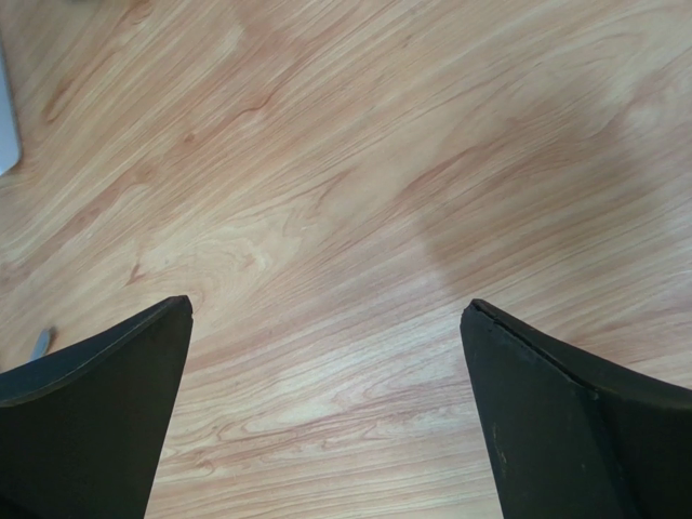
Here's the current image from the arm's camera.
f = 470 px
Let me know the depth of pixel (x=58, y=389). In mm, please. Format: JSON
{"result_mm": 78}
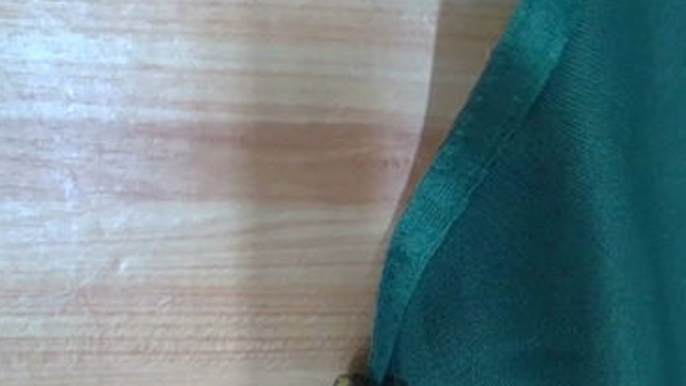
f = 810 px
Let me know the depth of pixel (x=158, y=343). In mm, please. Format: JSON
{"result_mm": 143}
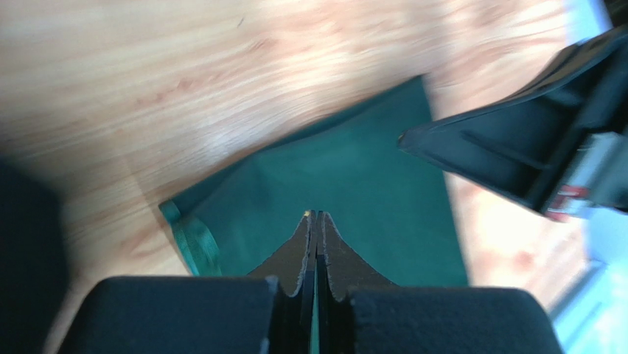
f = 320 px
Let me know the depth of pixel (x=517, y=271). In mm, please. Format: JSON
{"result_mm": 422}
